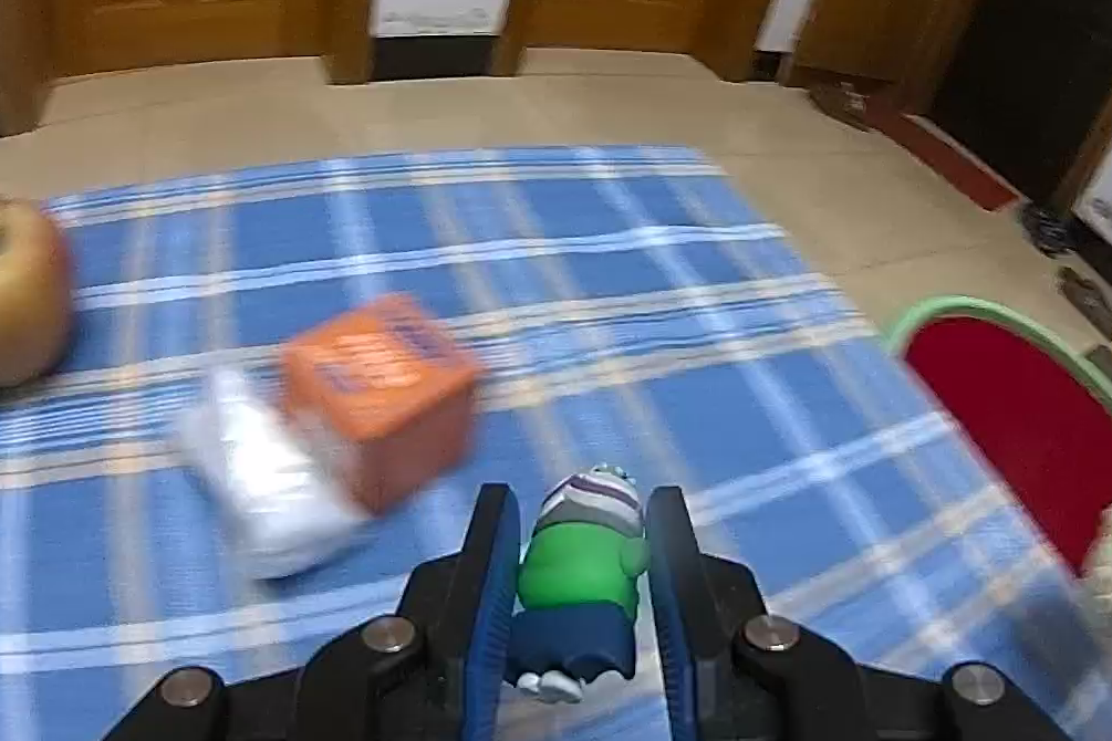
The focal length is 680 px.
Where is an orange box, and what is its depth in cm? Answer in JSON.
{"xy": [378, 375], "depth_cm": 18.7}
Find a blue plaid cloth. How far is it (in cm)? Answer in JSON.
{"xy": [551, 241], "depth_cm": 33.1}
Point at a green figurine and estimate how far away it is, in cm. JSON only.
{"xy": [582, 570], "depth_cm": 10.2}
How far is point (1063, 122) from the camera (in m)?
2.076
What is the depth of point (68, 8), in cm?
122.0
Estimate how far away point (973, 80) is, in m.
2.418
